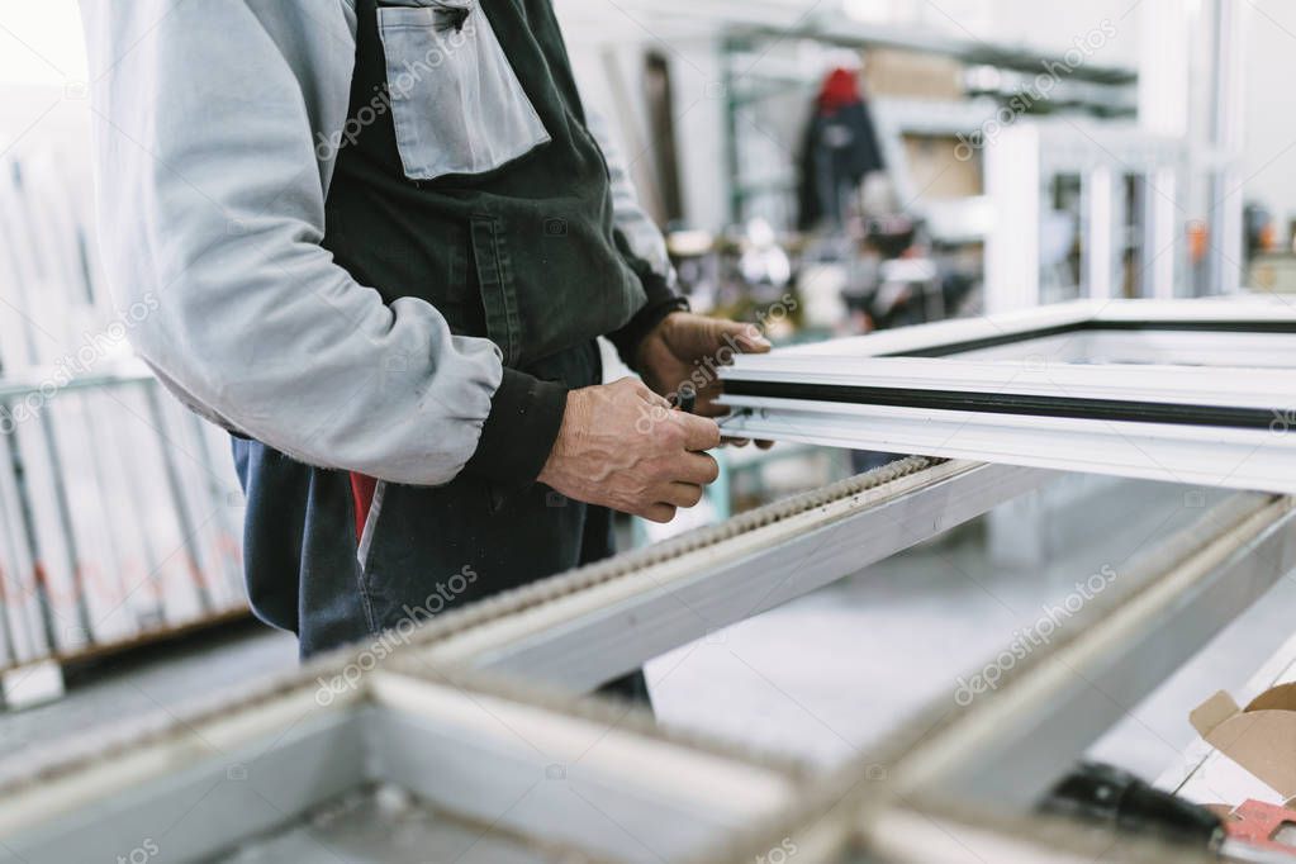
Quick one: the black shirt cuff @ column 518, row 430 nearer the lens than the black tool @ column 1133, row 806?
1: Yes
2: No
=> 2
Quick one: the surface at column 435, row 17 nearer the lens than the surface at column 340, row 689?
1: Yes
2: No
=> 2
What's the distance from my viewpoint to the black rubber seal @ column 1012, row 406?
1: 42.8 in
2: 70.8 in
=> 1
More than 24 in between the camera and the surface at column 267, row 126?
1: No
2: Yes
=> 2
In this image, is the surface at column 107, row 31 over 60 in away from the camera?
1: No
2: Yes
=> 1
